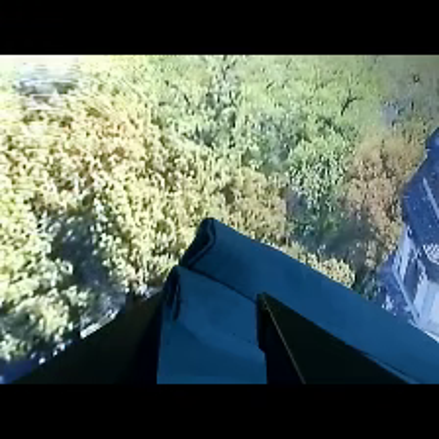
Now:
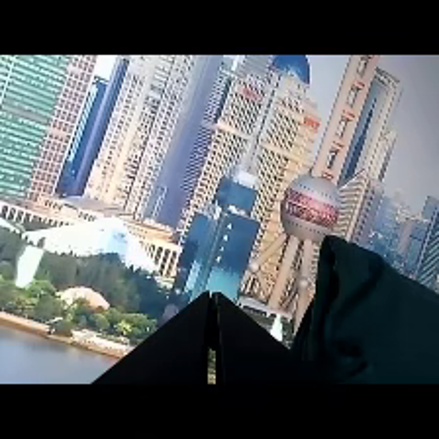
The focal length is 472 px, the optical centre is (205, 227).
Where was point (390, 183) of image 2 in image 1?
out of view
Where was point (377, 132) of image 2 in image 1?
out of view
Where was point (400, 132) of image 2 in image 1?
out of view
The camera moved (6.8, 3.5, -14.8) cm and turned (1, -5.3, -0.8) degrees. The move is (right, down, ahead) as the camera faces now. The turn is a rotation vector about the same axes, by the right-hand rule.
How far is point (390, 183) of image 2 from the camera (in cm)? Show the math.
Match in image 1: out of view, so can't triangulate
Depth: about 51.0 cm
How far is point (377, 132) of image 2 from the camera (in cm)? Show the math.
Match in image 1: out of view, so can't triangulate
Depth: about 49.5 cm
